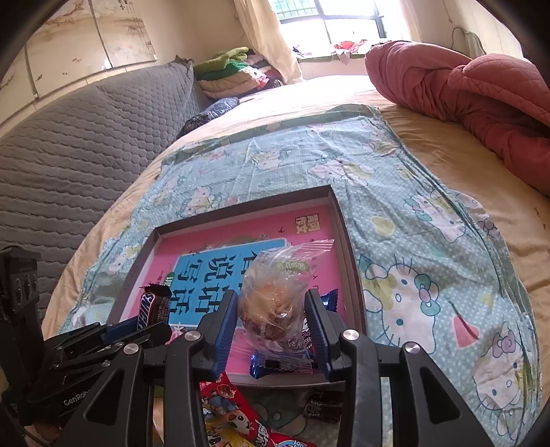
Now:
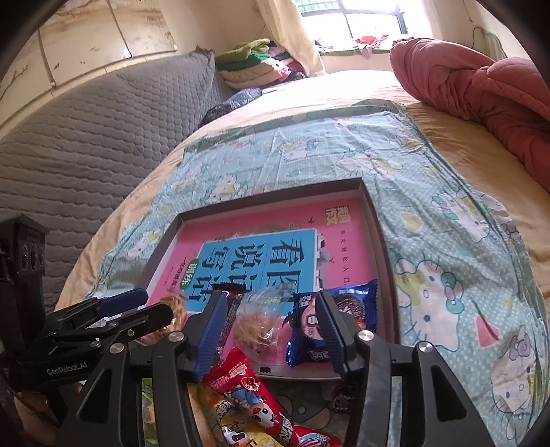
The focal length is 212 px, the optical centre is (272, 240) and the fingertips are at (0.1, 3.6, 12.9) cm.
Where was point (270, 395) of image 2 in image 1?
[246, 402]
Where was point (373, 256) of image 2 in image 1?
[342, 263]
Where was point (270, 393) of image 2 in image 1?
[246, 400]
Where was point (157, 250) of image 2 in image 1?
[136, 265]
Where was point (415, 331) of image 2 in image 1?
[387, 335]
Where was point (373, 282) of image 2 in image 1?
[335, 293]
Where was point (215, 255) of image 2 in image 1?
[190, 268]
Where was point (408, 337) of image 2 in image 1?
[380, 341]
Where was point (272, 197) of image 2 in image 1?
[244, 209]
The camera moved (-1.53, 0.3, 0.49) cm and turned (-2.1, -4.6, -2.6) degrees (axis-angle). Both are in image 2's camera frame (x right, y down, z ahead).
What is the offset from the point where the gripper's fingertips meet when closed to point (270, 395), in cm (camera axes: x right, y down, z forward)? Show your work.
Match in image 1: (246, 402)
Lens distortion: too large to triangulate
Depth ≈ 11.7 cm
Right of the camera ≈ -0.2 cm
Down from the camera ≈ 10.6 cm
Offset = (right, down, depth) − fingertips = (-0.2, 10.6, 11.7) − (0.1, 3.6, 12.9) = (-0.3, 7.0, -1.2) cm
Would the fingertips close on that exact spot? no
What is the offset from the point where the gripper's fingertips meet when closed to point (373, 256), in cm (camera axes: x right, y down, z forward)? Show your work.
Match in image 1: (342, 263)
Lens distortion: too large to triangulate
Depth ≈ 19.5 cm
Right of the camera ≈ 10.2 cm
Down from the camera ≈ 1.5 cm
Offset = (right, down, depth) − fingertips = (10.2, 1.5, 19.5) − (0.1, 3.6, 12.9) = (10.1, -2.1, 6.6) cm
Would the fingertips close on that exact spot? no
